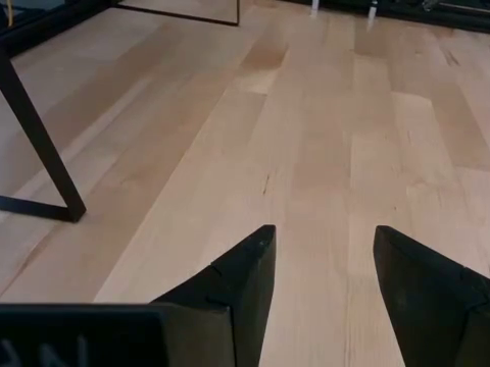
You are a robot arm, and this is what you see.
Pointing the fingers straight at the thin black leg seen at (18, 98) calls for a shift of 14.2 centimetres to the left and 4.2 centimetres up.
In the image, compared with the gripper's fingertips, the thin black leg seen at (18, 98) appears higher.
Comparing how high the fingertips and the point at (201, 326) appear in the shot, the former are higher.
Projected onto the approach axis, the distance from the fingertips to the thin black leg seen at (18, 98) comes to 6.4 centimetres.
